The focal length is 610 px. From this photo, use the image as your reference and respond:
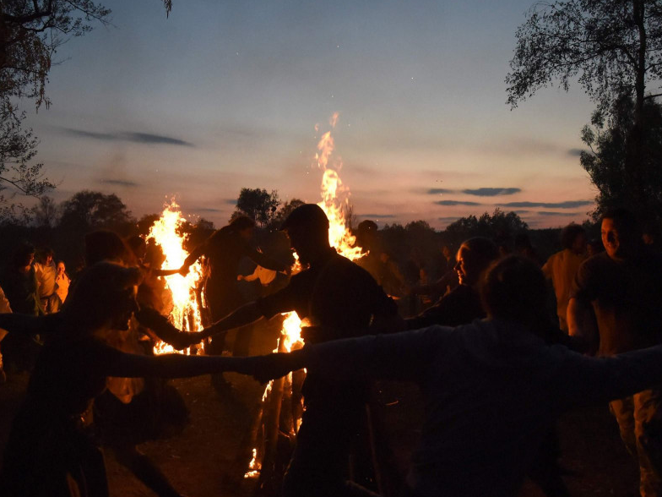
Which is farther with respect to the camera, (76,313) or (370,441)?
(370,441)

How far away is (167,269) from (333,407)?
5267 mm

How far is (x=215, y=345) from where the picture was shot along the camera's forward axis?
9431 mm

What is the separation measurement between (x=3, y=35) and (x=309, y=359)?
48.4 ft

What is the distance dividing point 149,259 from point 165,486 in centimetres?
439

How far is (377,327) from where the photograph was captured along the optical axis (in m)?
3.80

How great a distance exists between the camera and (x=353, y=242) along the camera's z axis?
9173 mm

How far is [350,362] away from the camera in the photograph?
7.96 ft

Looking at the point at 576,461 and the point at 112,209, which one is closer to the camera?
the point at 576,461

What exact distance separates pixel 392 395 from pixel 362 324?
18.9ft

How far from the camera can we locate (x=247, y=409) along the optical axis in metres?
8.33

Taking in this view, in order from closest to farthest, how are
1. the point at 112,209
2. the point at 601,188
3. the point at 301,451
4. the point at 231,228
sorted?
the point at 301,451 < the point at 231,228 < the point at 601,188 < the point at 112,209

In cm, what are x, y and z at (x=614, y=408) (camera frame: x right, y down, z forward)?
(224, 127, 489)

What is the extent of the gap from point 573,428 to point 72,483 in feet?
20.2

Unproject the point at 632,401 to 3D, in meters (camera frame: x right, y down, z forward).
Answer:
(2.32, 1.17, 4.76)

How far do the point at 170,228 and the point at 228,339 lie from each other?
252 centimetres

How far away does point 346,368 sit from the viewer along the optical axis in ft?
8.00

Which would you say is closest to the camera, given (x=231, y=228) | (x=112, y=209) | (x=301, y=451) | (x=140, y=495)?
(x=301, y=451)

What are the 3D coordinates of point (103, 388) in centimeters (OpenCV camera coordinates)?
(-111, 68, 299)

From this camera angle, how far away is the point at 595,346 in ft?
14.2

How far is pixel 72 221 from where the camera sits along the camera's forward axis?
54.5 metres

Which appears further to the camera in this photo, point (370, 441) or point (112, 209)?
point (112, 209)

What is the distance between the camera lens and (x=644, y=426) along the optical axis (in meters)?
4.50
